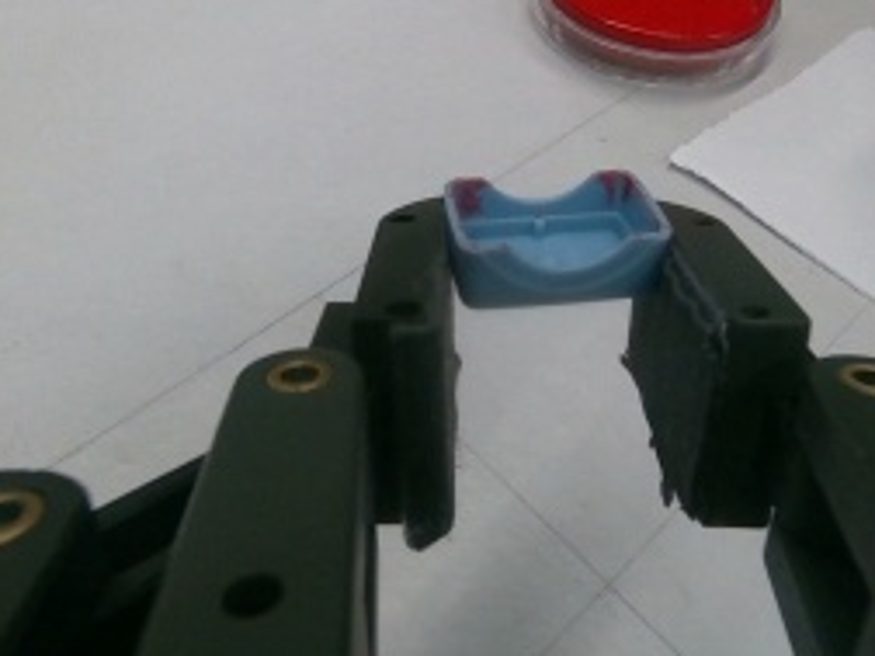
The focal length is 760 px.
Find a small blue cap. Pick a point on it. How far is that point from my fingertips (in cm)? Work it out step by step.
Where the fingertips would meet: pixel (526, 304), depth: about 10.8 cm
Small blue cap: pixel (557, 241), depth: about 8.3 cm
Ahead = object depth - fingertip depth = 8.3 - 10.8 = -2.5 cm
Right of the fingertips: about 0.2 cm
Down from the fingertips: about -0.6 cm
Distance = sqrt(ahead^2 + right^2 + down^2) = sqrt((-2.5)^2 + 0.2^2 + (-0.6)^2) = 2.6 cm
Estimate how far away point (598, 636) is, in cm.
14.0
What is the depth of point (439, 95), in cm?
22.3
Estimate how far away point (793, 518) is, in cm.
6.6
